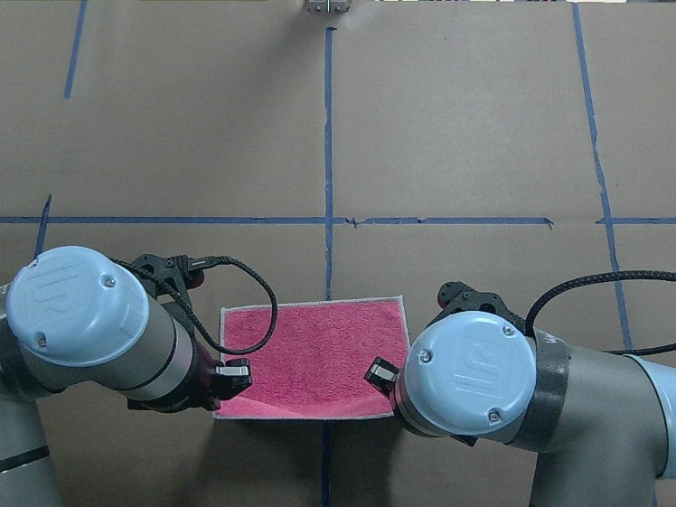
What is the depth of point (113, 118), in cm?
94.9
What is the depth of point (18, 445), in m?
0.425
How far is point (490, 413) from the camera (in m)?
0.379
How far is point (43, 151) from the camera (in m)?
0.932
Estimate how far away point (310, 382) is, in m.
0.812
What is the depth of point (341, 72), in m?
0.986
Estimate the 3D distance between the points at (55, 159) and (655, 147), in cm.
88.9
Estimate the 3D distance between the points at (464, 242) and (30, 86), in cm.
70.5
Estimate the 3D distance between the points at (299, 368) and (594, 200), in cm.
48.6
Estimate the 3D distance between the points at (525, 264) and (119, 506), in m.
0.612
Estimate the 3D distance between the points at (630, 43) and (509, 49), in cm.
19.7
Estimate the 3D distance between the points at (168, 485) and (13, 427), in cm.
37.0
